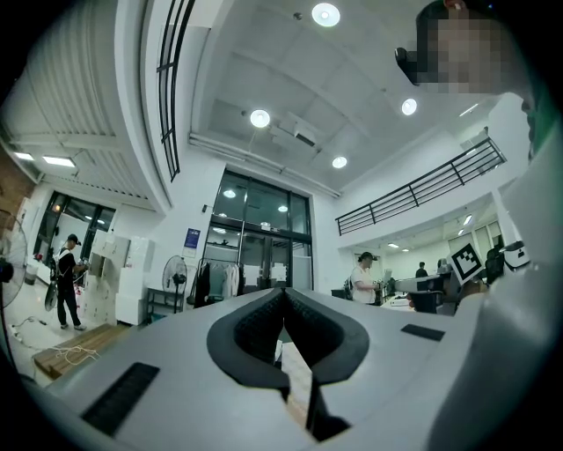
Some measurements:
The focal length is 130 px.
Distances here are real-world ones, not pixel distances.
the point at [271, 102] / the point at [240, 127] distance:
1377 millimeters
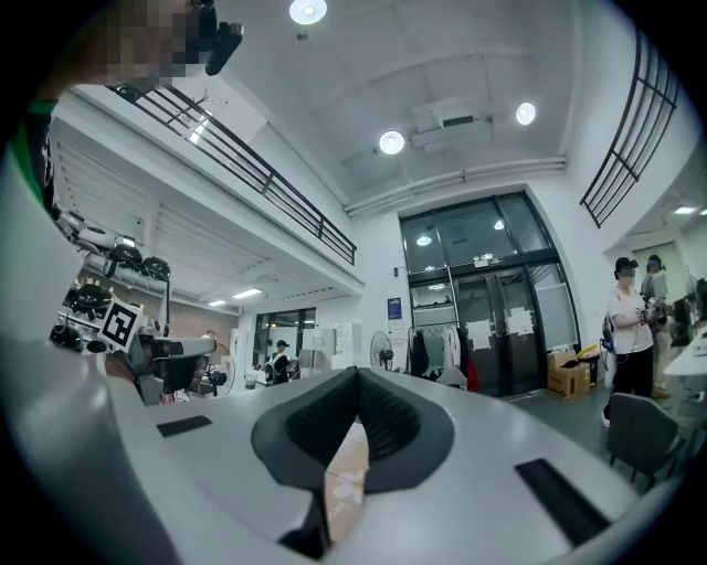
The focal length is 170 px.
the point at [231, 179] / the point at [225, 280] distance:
3184 millimeters
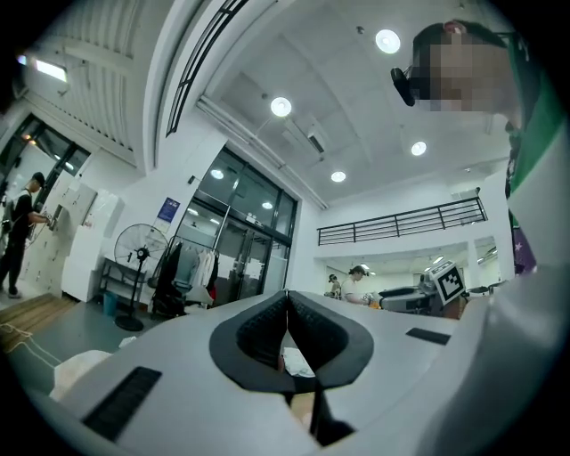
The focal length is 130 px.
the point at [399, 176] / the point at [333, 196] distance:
3298 millimeters
